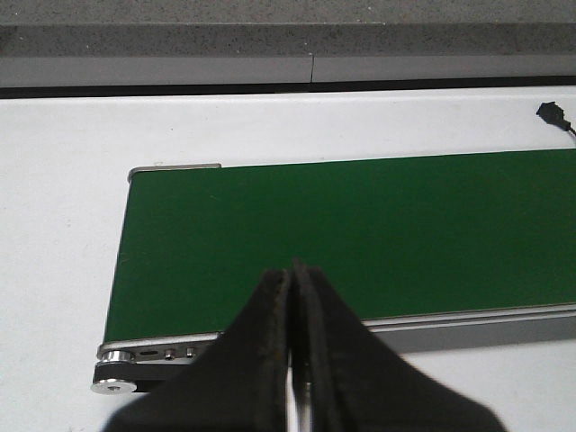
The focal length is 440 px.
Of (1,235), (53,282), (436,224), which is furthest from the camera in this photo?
(1,235)

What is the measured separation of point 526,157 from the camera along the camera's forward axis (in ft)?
1.338

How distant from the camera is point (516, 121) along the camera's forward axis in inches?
21.22

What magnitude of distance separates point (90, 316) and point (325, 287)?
328mm

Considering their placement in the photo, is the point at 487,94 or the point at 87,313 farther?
the point at 487,94

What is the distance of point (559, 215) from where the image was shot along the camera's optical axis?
1.205 feet

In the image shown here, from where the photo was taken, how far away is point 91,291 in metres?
0.385

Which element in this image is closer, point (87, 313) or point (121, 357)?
point (121, 357)

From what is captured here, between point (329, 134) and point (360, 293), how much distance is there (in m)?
0.246

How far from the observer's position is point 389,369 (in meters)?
0.070

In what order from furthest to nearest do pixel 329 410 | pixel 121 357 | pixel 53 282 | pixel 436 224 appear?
1. pixel 53 282
2. pixel 436 224
3. pixel 121 357
4. pixel 329 410

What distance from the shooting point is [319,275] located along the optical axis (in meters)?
0.112

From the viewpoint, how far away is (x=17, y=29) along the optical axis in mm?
471

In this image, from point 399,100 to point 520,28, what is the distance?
15.2cm

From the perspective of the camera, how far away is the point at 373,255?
0.338 m

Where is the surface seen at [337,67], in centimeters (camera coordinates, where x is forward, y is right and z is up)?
(54.3, 6.0, 15.8)

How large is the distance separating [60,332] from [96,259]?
0.226 ft

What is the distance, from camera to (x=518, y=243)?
0.348 meters

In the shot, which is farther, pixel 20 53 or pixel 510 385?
pixel 20 53

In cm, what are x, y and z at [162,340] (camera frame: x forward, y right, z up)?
(29.2, -8.3, -9.5)

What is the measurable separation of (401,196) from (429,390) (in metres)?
0.320

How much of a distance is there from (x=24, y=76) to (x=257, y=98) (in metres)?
0.276

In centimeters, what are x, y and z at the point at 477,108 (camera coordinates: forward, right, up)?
(55.4, 23.5, 10.9)
